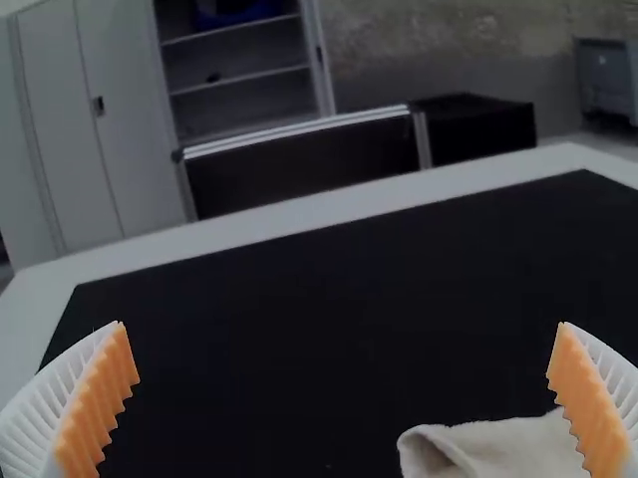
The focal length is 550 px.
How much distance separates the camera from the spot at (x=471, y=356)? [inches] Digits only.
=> 19.6
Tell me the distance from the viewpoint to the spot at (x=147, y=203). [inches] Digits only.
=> 133.9
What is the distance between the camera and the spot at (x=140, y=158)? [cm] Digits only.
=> 328.8
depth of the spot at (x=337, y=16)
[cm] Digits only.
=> 372.8
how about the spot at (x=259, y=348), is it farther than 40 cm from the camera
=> Yes.
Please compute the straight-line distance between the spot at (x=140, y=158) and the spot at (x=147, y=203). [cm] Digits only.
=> 30.7
